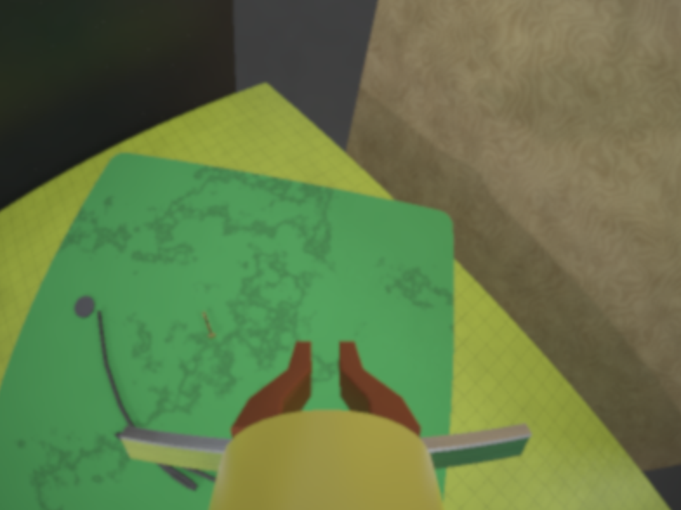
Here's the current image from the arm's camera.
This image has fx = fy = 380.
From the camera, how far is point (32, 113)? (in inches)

15.1

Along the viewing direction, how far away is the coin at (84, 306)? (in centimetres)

30.8

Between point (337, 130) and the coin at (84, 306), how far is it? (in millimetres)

1321

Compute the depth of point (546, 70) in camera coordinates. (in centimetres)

39.9

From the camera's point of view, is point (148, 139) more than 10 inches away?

yes

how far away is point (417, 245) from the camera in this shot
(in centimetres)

40.3

